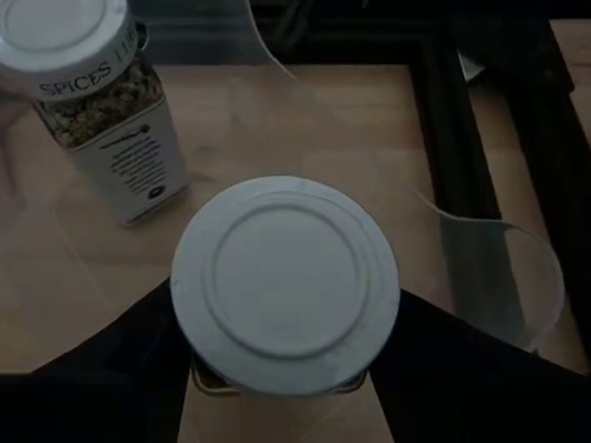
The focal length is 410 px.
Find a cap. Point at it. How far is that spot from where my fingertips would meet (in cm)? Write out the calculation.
Where the fingertips would meet: pixel (283, 288), depth ≈ 10.9 cm
Cap: pixel (285, 279), depth ≈ 8.0 cm
Ahead = object depth - fingertip depth = 8.0 - 10.9 = -2.9 cm
Right of the fingertips ≈ -0.2 cm
Down from the fingertips ≈ -0.7 cm
Distance = √(ahead² + right² + down²) = √((-2.9)² + (-0.2)² + (-0.7)²) = 3.0 cm
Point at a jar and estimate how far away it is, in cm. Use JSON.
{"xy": [59, 37], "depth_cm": 12.2}
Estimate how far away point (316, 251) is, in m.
0.082
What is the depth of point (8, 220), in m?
0.219
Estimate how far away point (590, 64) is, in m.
0.259
